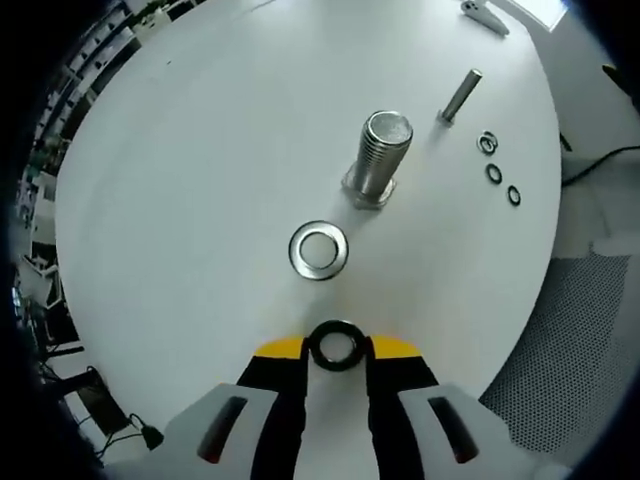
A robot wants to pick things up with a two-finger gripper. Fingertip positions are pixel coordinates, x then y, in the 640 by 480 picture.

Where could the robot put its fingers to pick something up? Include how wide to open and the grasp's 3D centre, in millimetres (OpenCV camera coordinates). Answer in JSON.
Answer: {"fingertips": [[337, 148], [410, 190]], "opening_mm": 41, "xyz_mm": [20, -37, 97]}

